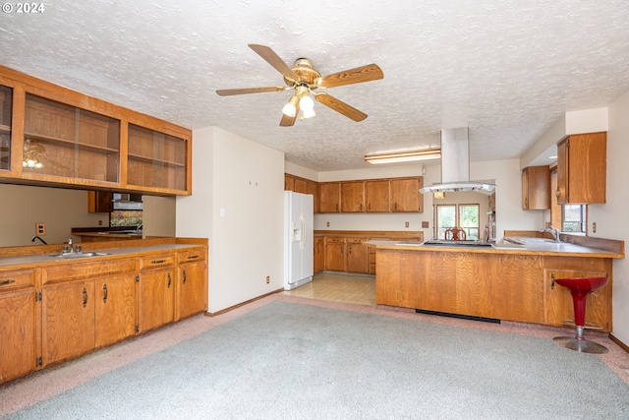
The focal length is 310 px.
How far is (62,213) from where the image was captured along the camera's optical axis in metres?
3.08

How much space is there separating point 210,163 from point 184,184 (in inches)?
18.1

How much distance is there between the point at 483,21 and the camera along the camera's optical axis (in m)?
1.78

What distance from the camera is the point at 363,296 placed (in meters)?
4.79

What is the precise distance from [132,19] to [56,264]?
1.94 meters

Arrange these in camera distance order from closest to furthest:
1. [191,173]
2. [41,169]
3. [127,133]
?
[41,169]
[127,133]
[191,173]

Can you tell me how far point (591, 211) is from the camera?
3.44 metres

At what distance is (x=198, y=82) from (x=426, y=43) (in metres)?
1.79

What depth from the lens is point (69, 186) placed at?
118 inches

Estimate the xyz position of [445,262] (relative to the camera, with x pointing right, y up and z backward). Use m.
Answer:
(1.60, -0.63, -3.72)

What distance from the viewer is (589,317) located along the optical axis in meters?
3.10

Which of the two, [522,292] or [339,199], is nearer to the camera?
[522,292]

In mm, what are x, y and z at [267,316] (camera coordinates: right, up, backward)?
(-572, -1301, -3750)

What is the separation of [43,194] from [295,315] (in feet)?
9.51

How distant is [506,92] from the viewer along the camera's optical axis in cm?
278

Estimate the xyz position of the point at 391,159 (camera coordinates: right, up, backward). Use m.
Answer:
(1.33, 0.86, -5.26)

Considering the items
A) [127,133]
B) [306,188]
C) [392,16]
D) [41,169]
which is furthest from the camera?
[306,188]

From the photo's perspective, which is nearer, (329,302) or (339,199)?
(329,302)

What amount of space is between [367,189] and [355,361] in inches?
177

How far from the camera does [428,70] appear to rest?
2.37 metres

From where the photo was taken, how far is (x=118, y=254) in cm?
286

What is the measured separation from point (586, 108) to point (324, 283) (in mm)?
4389

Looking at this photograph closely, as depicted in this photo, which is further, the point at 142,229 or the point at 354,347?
the point at 142,229
